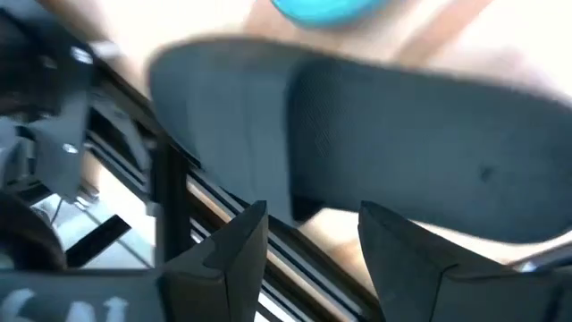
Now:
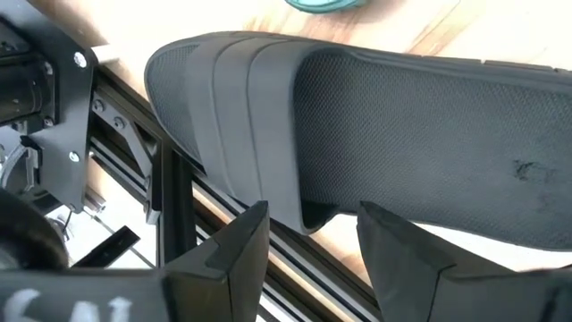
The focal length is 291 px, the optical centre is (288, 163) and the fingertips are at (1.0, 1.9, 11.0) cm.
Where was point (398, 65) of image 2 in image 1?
[383, 78]
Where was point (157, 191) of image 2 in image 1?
[155, 185]
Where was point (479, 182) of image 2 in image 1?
[450, 183]
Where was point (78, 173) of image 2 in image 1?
[73, 164]
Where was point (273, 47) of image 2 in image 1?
[269, 60]
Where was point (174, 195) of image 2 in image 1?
[170, 189]
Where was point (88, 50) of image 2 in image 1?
[86, 46]
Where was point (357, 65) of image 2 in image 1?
[346, 76]
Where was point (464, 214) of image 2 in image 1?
[438, 211]
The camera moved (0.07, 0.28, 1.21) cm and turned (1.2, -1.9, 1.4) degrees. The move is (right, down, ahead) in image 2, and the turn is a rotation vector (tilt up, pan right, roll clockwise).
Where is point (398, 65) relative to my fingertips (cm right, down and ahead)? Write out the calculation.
In image 1: (383, 78)
Lens distortion: small
With the camera's turn undone = (383, 78) rotated by (-1.2, 1.9, -1.4) degrees = (391, 81)
Parallax in y = 81 - 65 = 16 px
Pixels from centre = 81 - 163 = -82 px
Depth = (focal length * move down - pixels from centre * move ahead) / parallax = (291 * 0.28 - (-82) * 1.21) / 16 = (81.48 - (-99.22)) / 16 = 180.7 / 16 = 11.3 cm
Right of the camera = (x - centre x) * depth / focal length = (398 - 288) * 11.3 / 291 = 4.3 cm
Down from the camera = (y - centre y) * depth / focal length = (65 - 163) * 11.3 / 291 = -3.8 cm
Offset = (right, down, depth) - fingertips = (4.3, -3.8, 11.3) - (1.0, 1.9, 11.0) = (3.3, -5.7, 0.3) cm
If I closed now, would that point be between the fingertips? no
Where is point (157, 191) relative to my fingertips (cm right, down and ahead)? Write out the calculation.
In image 1: (155, 185)
Lens distortion: small, but the parallax is too slight for a reliable depth
Estimated depth: about 18.3 cm
Right of the camera = (x - centre x) * depth / focal length = (157 - 288) * 18.3 / 291 = -8.2 cm
Down from the camera = (y - centre y) * depth / focal length = (191 - 163) * 18.3 / 291 = 1.8 cm
Offset = (right, down, depth) - fingertips = (-8.2, 1.8, 18.3) - (1.0, 1.9, 11.0) = (-9.2, -0.1, 7.3) cm
If I closed now, would that point be between the fingertips? no
